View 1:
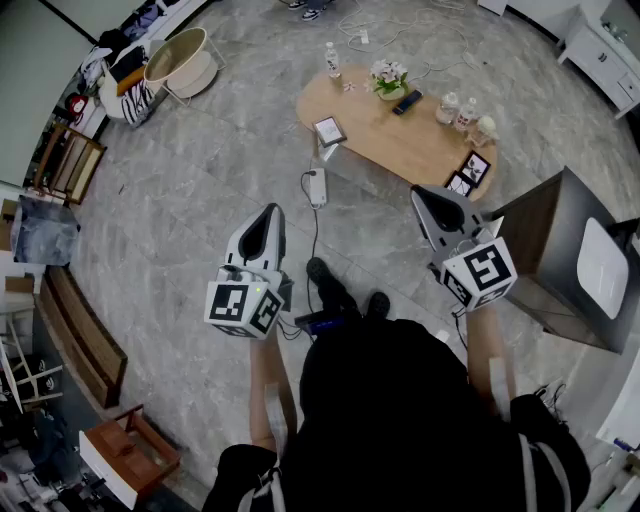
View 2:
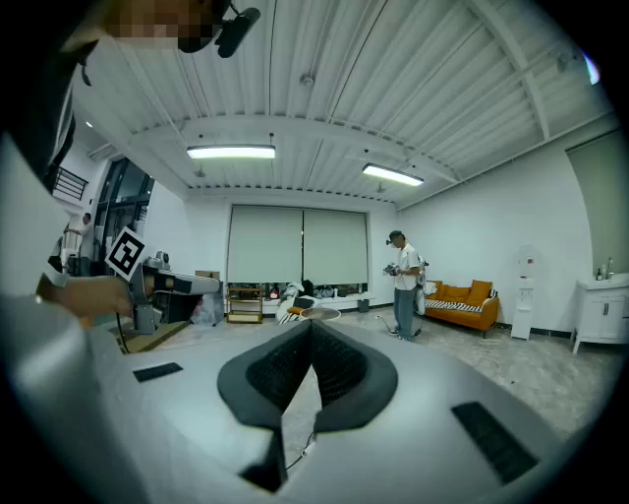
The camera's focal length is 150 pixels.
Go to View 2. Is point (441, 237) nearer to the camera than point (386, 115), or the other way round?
Point (386, 115).
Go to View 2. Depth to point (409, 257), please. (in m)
About 1.80m.
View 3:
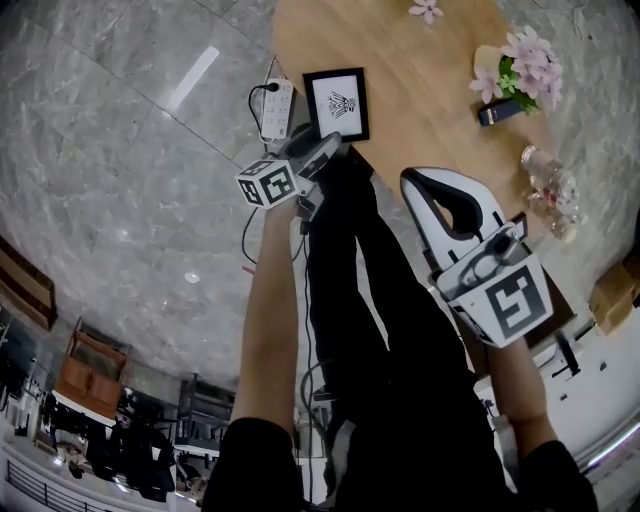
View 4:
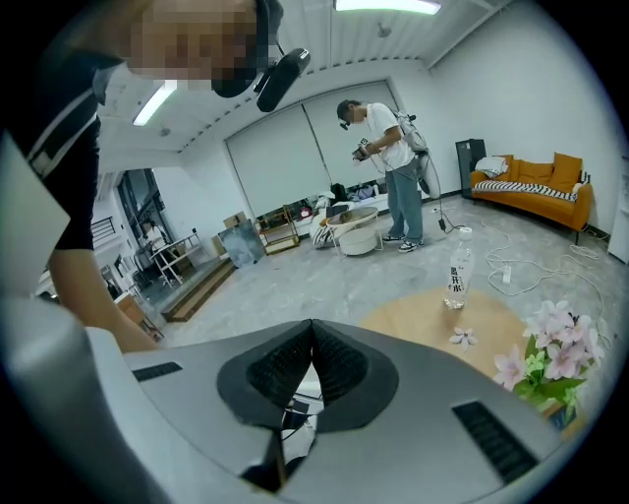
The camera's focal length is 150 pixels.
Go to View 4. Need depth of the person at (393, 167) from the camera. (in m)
About 1.09m.
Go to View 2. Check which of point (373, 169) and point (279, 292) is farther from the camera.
Point (279, 292).
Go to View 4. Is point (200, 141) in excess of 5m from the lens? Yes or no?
No.
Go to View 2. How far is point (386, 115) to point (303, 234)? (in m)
About 2.75m.
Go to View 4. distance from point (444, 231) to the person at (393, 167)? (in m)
About 0.99m.
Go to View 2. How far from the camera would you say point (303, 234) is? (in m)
About 3.48m.
